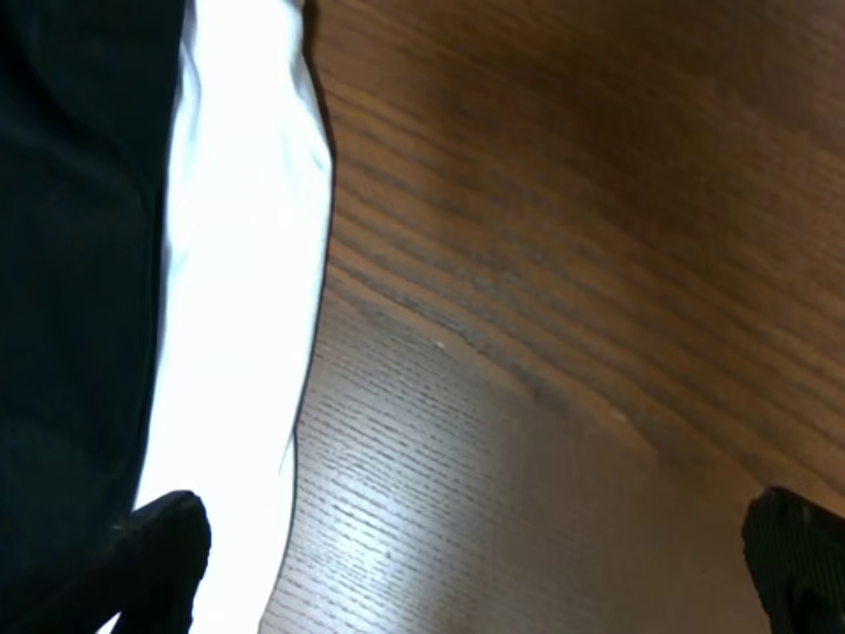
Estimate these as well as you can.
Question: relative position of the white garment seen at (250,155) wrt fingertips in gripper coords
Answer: Estimate: 9 cm left, 3 cm up and 15 cm forward.

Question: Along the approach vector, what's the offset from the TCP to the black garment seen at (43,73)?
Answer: Close to 15 cm.

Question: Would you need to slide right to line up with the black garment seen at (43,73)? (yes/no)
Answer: No

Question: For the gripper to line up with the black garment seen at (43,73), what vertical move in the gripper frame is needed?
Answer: Shift 6 cm up to line up.

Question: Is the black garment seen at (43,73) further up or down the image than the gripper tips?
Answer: The black garment seen at (43,73) is further up in the image.

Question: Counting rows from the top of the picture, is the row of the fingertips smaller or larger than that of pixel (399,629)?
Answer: The row number is smaller for the fingertips.

